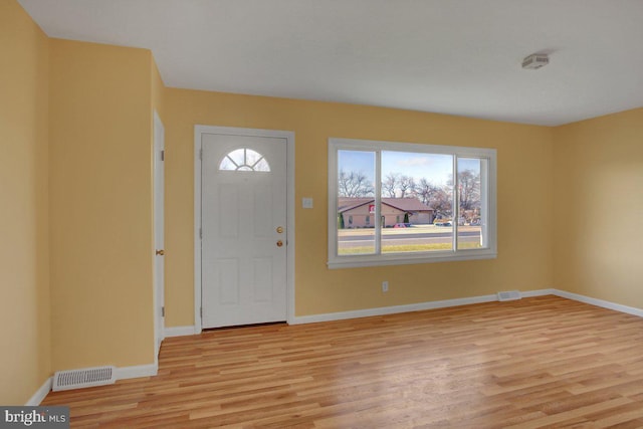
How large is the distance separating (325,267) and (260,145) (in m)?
1.60

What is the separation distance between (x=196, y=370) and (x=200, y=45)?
2.59 meters

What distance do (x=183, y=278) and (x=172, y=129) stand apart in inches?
61.5

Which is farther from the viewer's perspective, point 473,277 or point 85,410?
point 473,277

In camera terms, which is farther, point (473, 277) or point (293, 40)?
point (473, 277)

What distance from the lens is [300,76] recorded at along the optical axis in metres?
3.25

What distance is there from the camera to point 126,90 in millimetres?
2691

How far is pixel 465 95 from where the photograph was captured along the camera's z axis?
380 cm

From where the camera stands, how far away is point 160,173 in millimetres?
3303

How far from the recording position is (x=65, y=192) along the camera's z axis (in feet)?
8.41

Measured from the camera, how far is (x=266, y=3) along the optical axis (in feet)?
6.82

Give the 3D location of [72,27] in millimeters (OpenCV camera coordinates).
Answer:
(-1710, -1285, 2375)

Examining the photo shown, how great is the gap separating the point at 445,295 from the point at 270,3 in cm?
402

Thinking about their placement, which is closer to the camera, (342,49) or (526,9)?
(526,9)

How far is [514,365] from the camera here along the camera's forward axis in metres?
2.96

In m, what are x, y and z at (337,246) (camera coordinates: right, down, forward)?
(0.19, 0.39, 4.16)

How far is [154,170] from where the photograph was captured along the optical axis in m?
2.88

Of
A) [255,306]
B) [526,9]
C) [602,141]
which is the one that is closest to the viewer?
[526,9]

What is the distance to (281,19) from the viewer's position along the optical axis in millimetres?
2262

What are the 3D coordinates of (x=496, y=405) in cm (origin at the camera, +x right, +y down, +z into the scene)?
(119, 130, 235)

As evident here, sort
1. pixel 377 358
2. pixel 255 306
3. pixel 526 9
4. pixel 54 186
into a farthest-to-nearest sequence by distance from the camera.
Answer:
pixel 255 306 → pixel 377 358 → pixel 54 186 → pixel 526 9

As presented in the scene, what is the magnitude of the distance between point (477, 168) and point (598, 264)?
82.3 inches

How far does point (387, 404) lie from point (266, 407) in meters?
0.82
